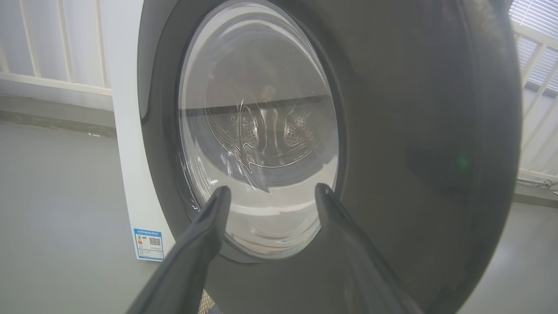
1. Can you tell me whether the spot at (42,69) or the spot at (76,298) is closer to the camera?
The spot at (76,298).
2. Is the spot at (49,225) less than 100 cm out from the lens? Answer yes or no.
Yes.
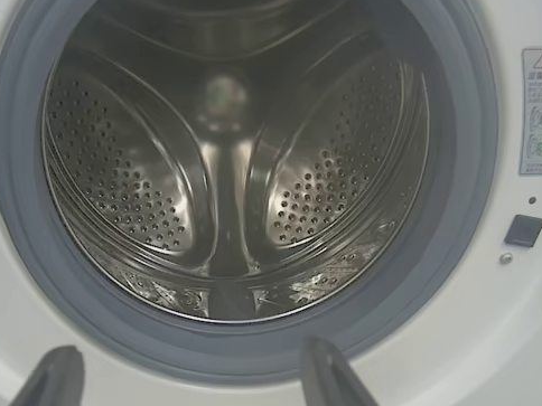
3. Can you tell me whether the spot at (540,291) or the spot at (419,8) is closer to the camera?
The spot at (419,8).
4. Is the spot at (218,317) less than 21 cm out from the lens? Answer yes or no.
No.
